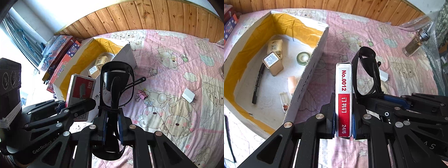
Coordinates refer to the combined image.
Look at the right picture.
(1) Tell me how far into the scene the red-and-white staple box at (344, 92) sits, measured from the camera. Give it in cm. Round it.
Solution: 9
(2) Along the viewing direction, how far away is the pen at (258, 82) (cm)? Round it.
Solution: 24
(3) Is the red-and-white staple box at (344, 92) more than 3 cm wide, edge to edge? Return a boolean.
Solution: false
